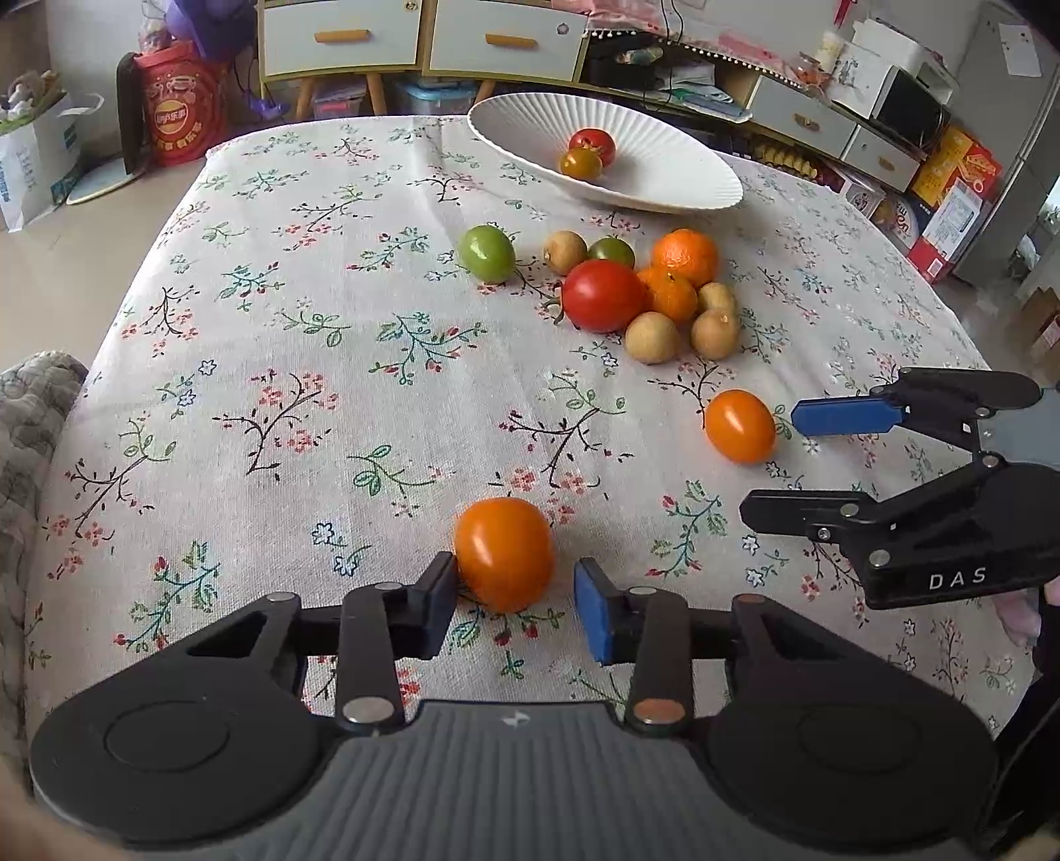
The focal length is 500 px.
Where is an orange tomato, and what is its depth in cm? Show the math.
Position in the image: (504, 554)
Endpoints: (493, 498), (517, 612)
Size in the image = √((517 − 493)² + (612 − 498)²) = 116 px
Actual size ≈ 3.6 cm
Distance = focal length × actual size ÷ size in the image = 500 × 3.6 ÷ 116 = 15.5 cm
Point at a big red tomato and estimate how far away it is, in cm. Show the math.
Position in the image: (603, 295)
Endpoints: (577, 265), (628, 326)
Size in the image = √((628 − 577)² + (326 − 265)²) = 80 px
Actual size ≈ 3.8 cm
Distance = focal length × actual size ÷ size in the image = 500 × 3.8 ÷ 80 = 23.8 cm
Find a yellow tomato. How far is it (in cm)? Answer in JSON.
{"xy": [582, 164], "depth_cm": 30.0}
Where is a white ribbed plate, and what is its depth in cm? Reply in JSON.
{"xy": [663, 179], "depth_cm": 33.4}
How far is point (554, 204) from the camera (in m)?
0.306
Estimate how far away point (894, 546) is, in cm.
11.7
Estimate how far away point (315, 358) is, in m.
0.202
